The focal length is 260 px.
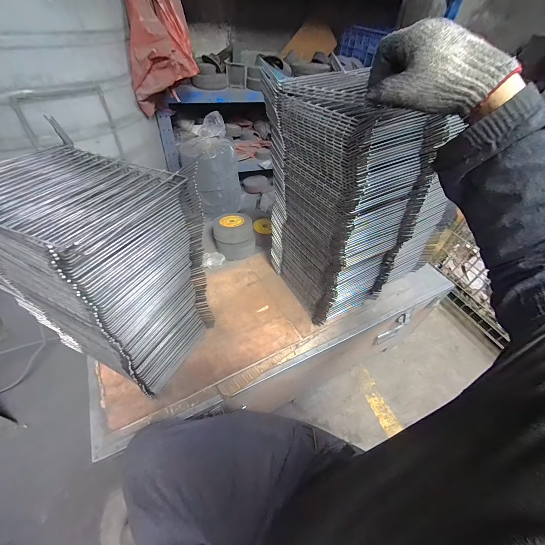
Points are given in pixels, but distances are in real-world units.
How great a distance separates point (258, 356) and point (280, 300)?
0.198m

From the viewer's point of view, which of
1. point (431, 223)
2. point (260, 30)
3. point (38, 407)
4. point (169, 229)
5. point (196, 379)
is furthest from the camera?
point (260, 30)

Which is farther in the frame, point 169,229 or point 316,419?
point 316,419

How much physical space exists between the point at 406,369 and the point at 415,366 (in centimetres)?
5.8

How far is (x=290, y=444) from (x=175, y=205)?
1.582ft

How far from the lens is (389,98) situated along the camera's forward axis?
333 mm

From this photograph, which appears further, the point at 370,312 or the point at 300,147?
the point at 370,312

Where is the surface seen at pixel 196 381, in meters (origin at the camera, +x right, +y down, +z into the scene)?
(-0.186, 0.265, 0.631)

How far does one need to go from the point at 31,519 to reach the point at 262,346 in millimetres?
892

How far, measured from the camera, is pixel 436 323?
133.9 centimetres

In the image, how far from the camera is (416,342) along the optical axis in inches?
50.58

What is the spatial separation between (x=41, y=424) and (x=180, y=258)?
1004 mm

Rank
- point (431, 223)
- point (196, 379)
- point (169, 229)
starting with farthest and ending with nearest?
point (431, 223), point (196, 379), point (169, 229)

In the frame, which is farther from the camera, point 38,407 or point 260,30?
point 260,30

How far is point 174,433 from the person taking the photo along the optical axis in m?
0.500

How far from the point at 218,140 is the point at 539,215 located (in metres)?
1.605

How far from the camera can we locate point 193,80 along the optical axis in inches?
60.36

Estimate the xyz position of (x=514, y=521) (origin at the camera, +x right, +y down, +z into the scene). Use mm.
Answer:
(167, 172, 179)

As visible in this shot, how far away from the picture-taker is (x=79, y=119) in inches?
43.33

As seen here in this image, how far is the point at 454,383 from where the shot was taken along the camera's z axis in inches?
46.40

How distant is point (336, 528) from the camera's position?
0.312m

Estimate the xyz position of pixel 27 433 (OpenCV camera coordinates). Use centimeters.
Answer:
(-86.9, 57.1, 91.6)

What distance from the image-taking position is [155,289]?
45.1cm
